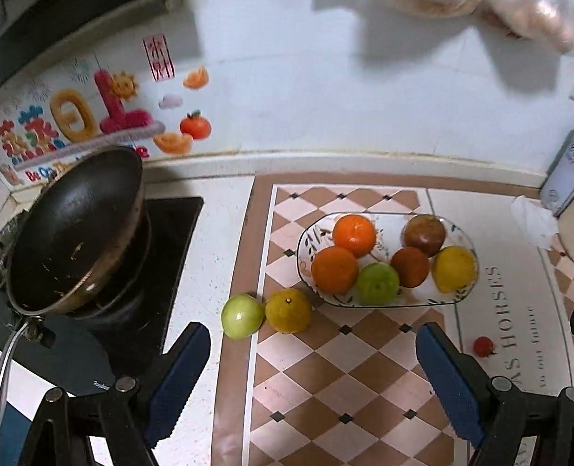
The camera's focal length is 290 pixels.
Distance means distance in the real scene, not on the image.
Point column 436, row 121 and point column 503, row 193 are 23 centimetres apart.
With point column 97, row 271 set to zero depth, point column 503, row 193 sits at 19 centimetres.
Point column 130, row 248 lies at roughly 34 centimetres from the camera.
